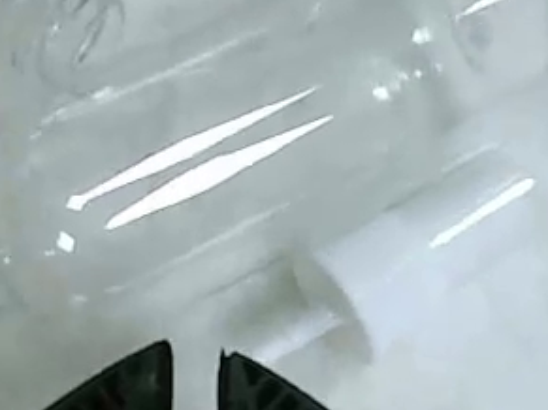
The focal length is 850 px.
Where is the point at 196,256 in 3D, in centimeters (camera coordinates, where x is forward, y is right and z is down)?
(16.0, -1.5, 1.0)

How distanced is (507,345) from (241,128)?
6.5 cm

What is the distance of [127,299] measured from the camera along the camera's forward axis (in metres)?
0.156

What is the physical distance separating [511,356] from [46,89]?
4.05 inches

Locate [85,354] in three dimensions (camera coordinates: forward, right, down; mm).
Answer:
(152, -34, 27)

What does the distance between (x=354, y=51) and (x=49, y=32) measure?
0.201 ft

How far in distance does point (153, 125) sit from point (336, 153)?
3.6 centimetres

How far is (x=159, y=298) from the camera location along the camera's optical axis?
157 mm

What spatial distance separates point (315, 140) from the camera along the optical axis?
0.169 meters

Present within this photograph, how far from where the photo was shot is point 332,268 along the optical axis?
0.472 ft

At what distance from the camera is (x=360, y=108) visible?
17.3 centimetres

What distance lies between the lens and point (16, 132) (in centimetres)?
16.4

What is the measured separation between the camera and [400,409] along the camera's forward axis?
0.154m

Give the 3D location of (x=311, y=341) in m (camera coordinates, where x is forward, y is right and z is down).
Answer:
(0.156, 0.007, 0.025)

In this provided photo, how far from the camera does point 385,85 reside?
0.573 ft

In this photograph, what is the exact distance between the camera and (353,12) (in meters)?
0.179

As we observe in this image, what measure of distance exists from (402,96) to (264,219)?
1.50 inches

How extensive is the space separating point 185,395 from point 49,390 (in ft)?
0.080
